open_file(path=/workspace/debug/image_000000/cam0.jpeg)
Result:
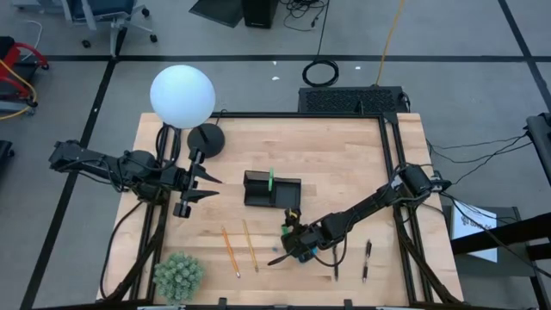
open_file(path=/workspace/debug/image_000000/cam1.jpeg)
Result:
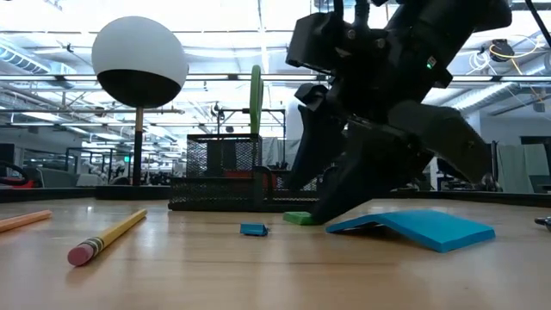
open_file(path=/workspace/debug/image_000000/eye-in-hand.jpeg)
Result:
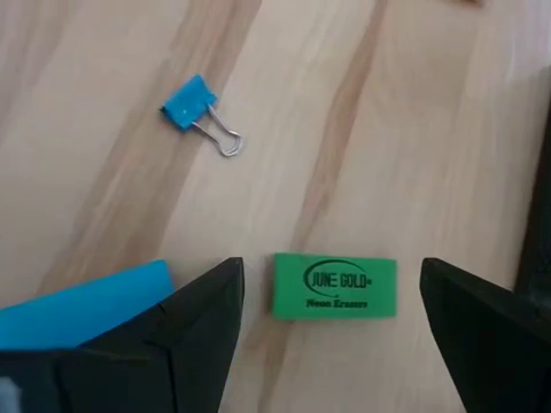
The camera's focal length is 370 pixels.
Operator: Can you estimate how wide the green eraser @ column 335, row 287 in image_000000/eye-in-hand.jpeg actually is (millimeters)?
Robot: 19
